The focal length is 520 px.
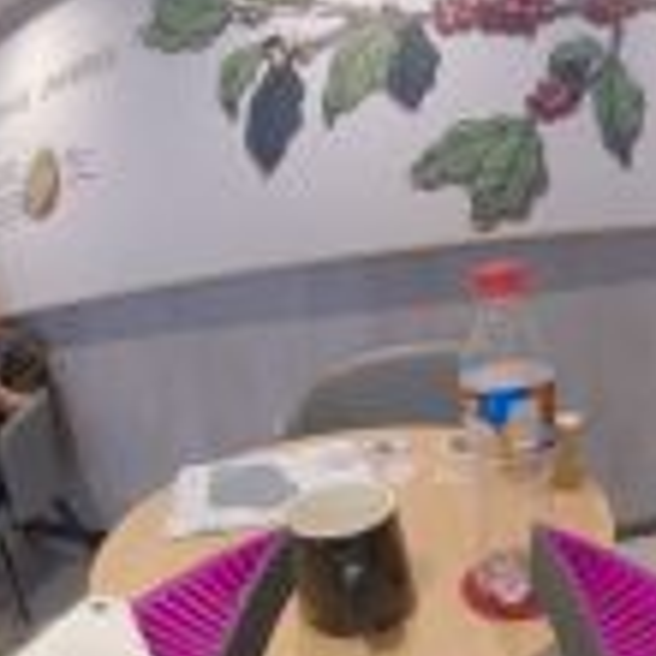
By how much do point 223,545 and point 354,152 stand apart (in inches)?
46.50

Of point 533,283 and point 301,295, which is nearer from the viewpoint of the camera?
point 533,283

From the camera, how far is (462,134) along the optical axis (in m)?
1.348

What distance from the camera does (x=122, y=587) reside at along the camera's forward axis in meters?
0.449

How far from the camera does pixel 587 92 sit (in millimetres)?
1237

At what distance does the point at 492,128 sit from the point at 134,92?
117.4 centimetres

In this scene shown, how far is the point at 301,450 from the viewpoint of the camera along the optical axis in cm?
77.0

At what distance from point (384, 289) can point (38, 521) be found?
2.031 meters

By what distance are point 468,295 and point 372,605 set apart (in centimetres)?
122.7

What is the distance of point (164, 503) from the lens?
64.3 centimetres

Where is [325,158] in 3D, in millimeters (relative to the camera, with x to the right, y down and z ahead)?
(-19, -488, 1453)

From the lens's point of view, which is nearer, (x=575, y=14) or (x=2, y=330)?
(x=575, y=14)

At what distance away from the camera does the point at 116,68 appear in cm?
156.5

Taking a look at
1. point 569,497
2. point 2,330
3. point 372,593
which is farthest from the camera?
point 2,330

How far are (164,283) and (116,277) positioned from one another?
202 mm

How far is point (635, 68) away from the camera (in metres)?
1.184

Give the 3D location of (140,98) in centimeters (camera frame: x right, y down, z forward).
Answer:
(-66.0, -76.4, 156.1)

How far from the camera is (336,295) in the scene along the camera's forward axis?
156.9cm

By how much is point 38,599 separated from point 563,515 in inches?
79.11

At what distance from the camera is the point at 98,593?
43.4 cm

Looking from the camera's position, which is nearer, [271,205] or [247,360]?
[271,205]

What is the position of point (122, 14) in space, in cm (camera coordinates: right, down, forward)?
(-79.8, -112.0, 152.9)

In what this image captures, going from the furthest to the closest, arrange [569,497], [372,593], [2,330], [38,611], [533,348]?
1. [2,330]
2. [38,611]
3. [569,497]
4. [372,593]
5. [533,348]
